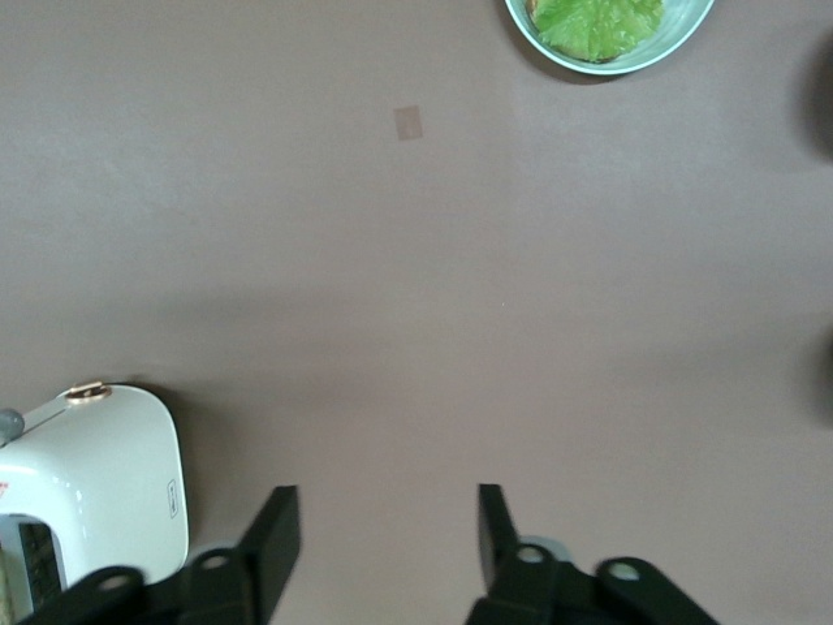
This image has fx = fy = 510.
[INFO] forward reach from the jaw tips to the white toaster seen at (98, 475): 10 inches
[INFO] L/R of the white toaster seen at (98, 475) w.r.t. gripper: Left
